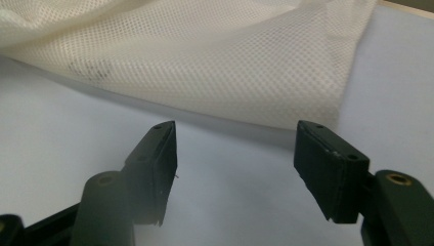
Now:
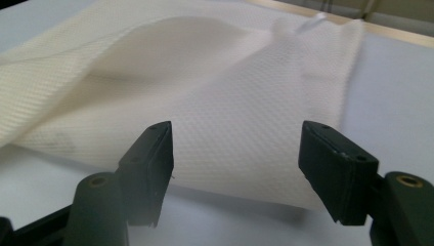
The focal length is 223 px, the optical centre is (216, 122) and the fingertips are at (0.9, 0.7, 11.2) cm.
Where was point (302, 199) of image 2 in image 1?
[315, 116]
